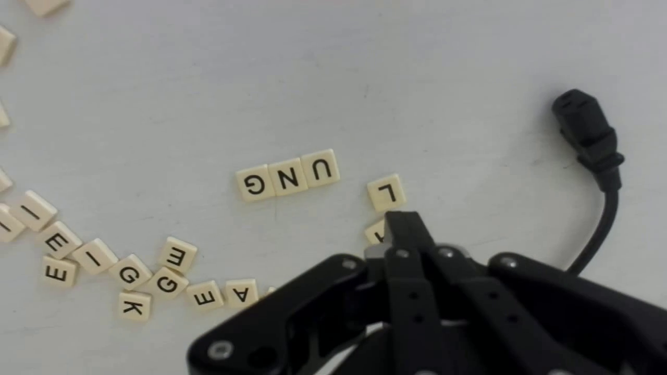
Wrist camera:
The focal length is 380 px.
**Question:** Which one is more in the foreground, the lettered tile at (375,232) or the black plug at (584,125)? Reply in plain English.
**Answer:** Looking at the lettered tile at (375,232) and the black plug at (584,125), the camera sits closer to the black plug.

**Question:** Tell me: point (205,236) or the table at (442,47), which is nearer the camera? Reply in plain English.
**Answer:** Between point (205,236) and the table at (442,47), the one closer to the camera is the table at (442,47).

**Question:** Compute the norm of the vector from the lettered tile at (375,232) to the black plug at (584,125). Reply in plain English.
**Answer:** A string stretched from the lettered tile at (375,232) to the black plug at (584,125) would measure 4.8 inches.

